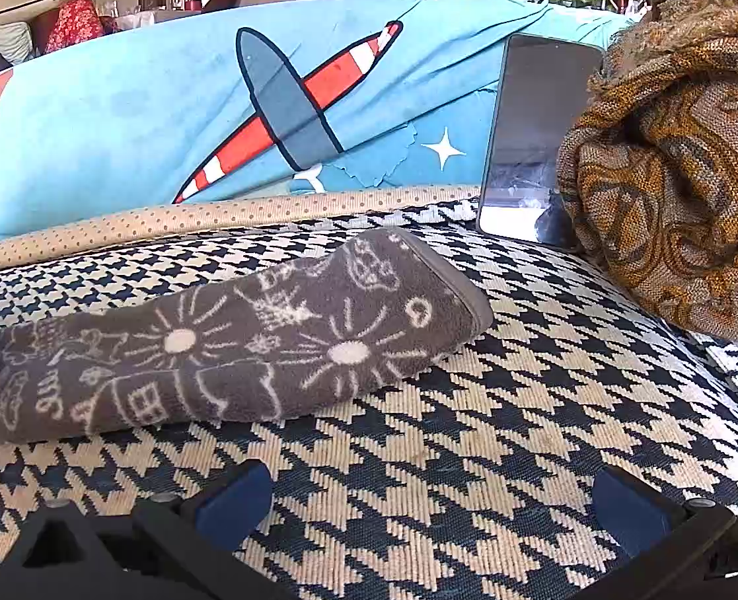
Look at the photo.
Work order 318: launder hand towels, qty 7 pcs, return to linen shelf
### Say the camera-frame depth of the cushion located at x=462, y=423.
0.165 metres

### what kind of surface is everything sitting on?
Woven houndstooth upholstery fabric

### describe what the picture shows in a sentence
A gripper faces a folded grey patterned cloth, an upright phone and a bundled brown and mustard fabric, with a blue airplane-print cover behind them.

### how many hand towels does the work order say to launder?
The work order says to launder 7 pcs.

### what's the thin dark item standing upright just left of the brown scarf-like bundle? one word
Phone

